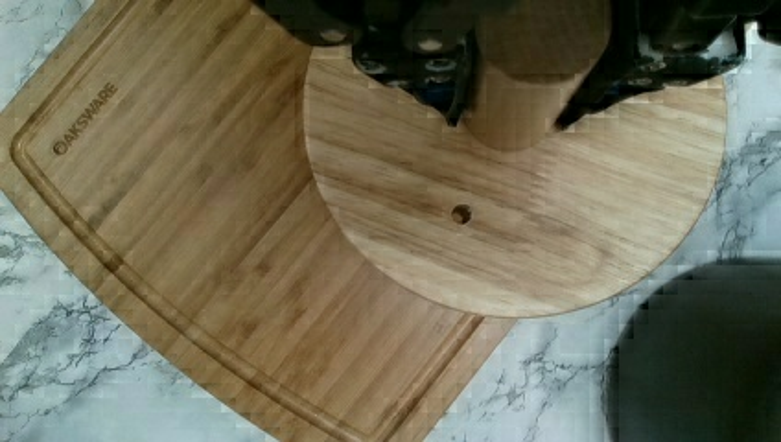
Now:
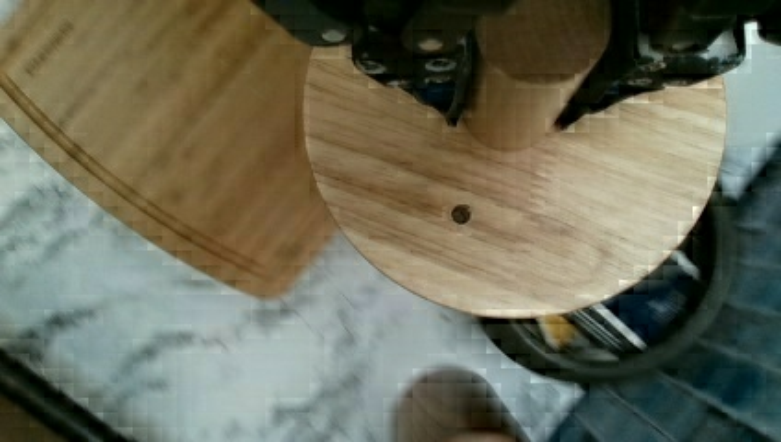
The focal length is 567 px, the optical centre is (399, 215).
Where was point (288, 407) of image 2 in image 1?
out of view
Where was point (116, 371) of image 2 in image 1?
out of view
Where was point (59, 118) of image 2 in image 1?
[94, 215]
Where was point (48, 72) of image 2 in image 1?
[83, 154]
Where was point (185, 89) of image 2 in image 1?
[265, 177]
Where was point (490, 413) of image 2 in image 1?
out of view
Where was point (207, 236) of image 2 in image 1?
[289, 386]
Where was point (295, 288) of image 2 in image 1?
out of view
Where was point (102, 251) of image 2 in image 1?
[145, 397]
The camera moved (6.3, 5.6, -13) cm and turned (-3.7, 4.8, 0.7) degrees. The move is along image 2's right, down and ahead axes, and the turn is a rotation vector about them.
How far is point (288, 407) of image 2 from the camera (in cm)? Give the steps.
In image 1: out of view, so can't triangulate
Estimated depth ≈ 45.4 cm
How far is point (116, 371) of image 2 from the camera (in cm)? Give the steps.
In image 1: out of view, so can't triangulate
Estimated depth ≈ 44.4 cm
